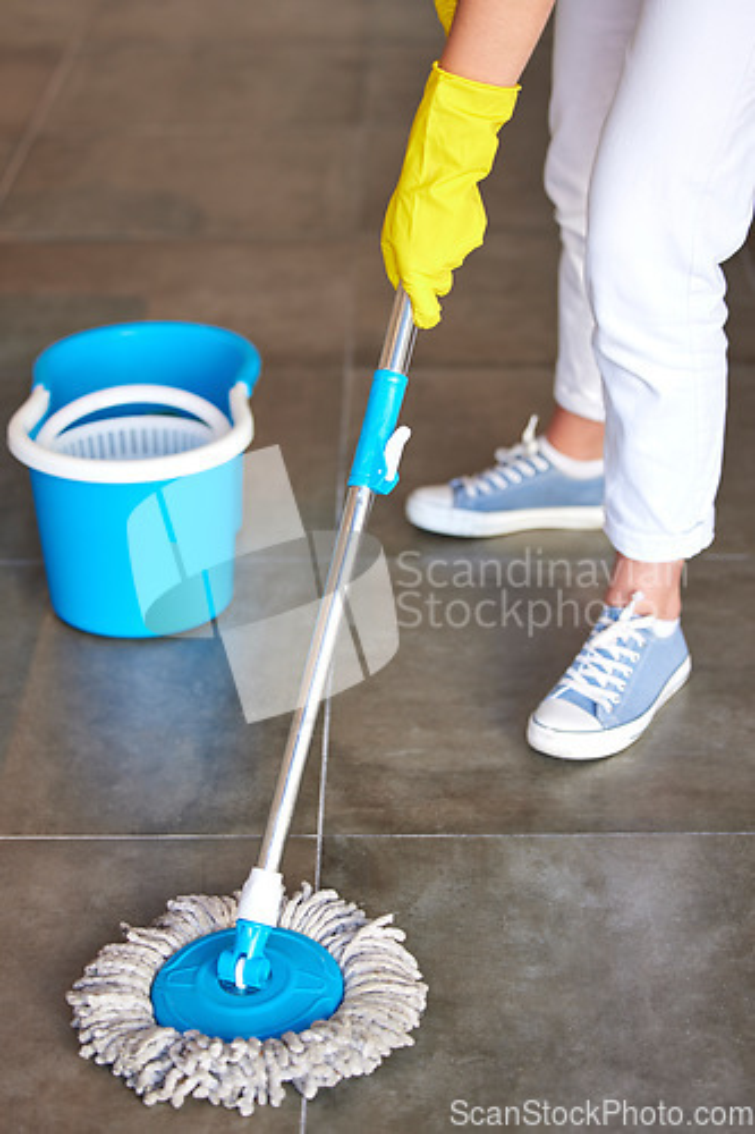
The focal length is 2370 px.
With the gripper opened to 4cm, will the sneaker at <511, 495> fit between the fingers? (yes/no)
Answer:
No
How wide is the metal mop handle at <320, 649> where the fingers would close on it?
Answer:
Roughly 2cm
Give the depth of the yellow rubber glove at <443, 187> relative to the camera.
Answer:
Roughly 223cm
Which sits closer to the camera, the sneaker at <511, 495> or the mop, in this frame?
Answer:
The mop
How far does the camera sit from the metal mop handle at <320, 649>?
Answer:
Roughly 221cm
